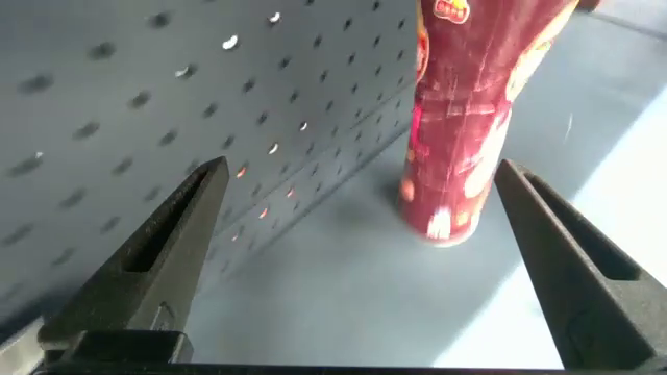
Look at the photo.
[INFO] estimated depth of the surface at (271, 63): 18.8 centimeters
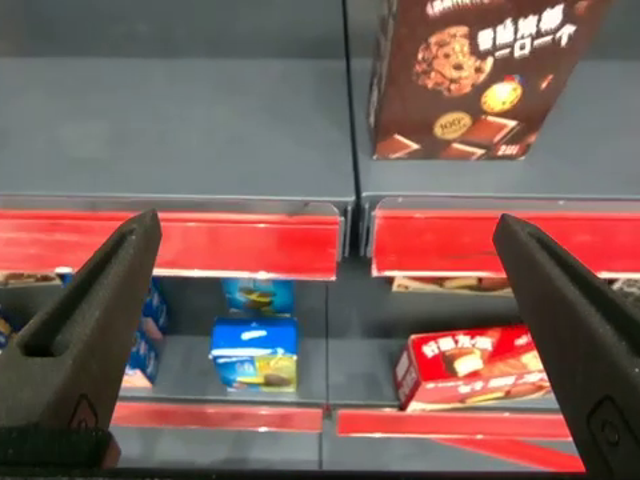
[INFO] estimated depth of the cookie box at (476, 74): 20.9 centimeters
